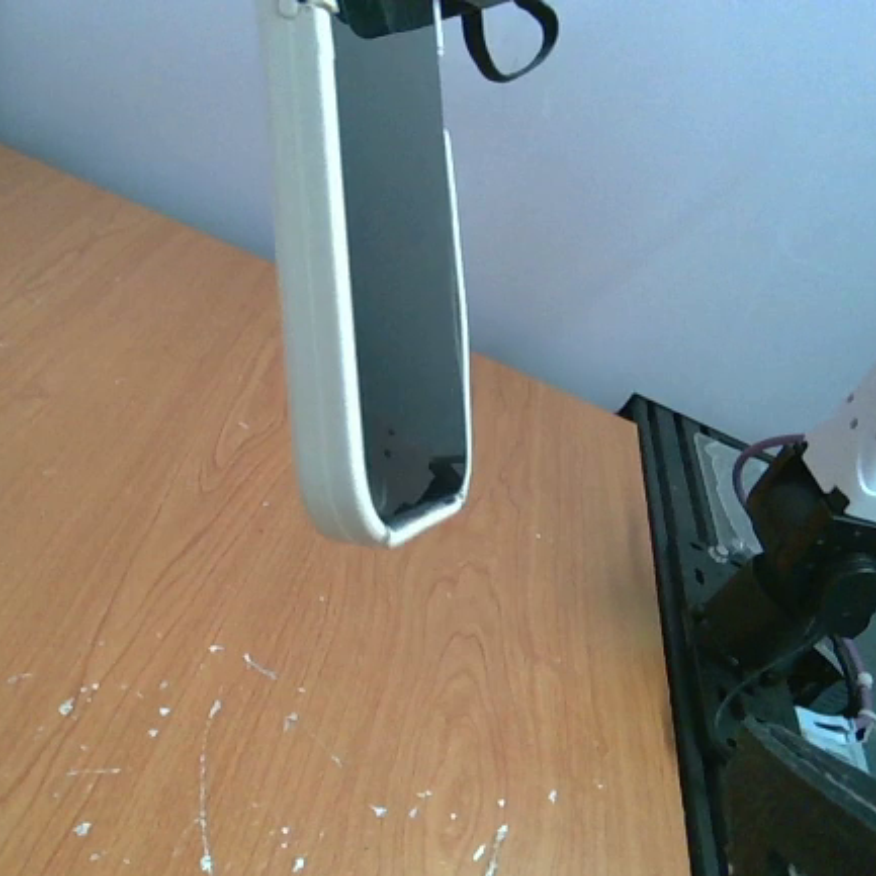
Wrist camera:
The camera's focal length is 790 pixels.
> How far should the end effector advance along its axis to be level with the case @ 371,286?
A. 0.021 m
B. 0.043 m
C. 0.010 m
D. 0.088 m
D
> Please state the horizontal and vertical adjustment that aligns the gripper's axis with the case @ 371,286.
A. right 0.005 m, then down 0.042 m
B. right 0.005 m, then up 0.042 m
B
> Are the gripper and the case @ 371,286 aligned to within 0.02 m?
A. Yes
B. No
B
